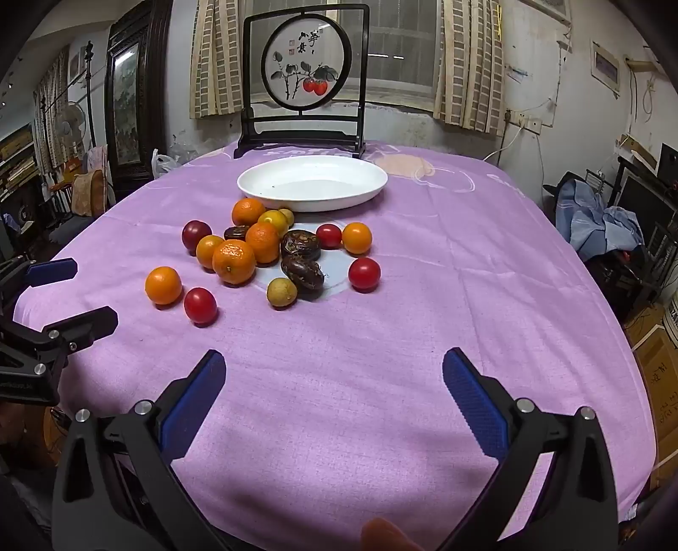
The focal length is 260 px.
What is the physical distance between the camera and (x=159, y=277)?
0.20 m

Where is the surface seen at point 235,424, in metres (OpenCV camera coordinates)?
(-0.063, 0.092, 0.136)

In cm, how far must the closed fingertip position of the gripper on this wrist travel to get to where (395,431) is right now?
6.9

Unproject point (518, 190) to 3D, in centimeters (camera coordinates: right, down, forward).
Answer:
(46.9, -22.4, 52.4)

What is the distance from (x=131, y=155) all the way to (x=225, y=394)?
1.91m

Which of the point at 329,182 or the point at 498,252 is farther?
the point at 329,182

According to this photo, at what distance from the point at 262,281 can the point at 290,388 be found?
0.400ft

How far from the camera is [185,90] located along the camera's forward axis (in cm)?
111.2

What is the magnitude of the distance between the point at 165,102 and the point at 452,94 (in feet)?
5.58

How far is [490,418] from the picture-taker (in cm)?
6.3

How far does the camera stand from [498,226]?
358mm

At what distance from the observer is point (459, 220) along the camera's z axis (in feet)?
1.21

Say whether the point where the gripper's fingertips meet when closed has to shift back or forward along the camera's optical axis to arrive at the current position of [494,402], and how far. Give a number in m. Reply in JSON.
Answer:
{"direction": "back", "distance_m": 0.064}

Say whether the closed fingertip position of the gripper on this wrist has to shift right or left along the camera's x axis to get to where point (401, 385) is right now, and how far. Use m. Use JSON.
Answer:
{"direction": "right", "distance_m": 0.044}

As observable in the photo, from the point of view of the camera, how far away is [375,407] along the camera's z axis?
152mm

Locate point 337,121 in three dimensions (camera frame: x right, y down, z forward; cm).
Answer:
(0.7, -78.1, 114.8)

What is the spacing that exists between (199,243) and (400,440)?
0.26 meters

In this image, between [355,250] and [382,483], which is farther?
[355,250]

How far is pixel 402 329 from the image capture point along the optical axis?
0.21 meters

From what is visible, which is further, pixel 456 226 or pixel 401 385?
pixel 456 226

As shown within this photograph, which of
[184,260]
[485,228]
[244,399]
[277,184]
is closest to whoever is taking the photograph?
[244,399]

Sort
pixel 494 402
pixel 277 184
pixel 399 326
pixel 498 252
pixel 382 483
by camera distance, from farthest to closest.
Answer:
pixel 277 184 > pixel 498 252 > pixel 399 326 > pixel 382 483 > pixel 494 402

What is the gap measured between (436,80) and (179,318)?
1389mm

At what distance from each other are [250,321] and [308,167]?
0.39 meters

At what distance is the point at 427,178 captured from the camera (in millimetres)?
507

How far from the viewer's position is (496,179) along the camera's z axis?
0.55m

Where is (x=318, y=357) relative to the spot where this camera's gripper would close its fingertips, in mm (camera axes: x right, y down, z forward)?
(-14, 22, 56)
